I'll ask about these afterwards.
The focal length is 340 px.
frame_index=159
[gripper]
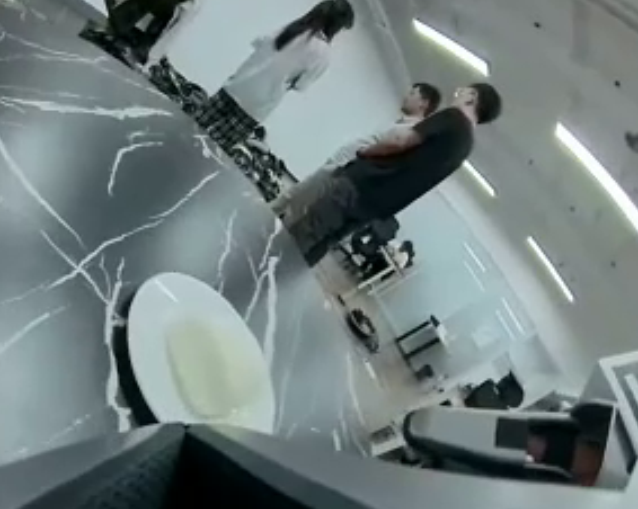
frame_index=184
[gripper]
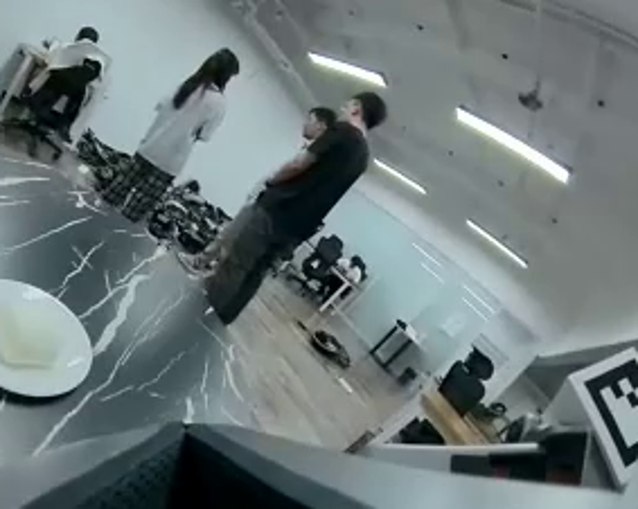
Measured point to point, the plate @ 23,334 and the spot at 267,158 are 6137 mm apart.
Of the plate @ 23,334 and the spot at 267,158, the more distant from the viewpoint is the spot at 267,158.
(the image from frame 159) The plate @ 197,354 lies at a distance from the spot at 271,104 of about 2124 mm.
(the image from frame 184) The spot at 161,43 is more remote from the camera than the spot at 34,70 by 1533 mm.
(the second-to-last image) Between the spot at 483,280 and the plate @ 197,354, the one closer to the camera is the plate @ 197,354.
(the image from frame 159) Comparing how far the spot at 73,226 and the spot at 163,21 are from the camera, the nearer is the spot at 73,226.
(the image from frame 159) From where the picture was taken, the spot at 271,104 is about 2089 mm away.
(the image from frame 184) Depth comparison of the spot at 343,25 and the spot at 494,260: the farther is the spot at 494,260.
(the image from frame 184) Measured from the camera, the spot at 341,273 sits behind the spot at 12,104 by 4222 mm.
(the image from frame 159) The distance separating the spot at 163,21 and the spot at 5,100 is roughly 2858 mm.
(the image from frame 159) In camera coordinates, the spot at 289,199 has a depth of 2563 mm.
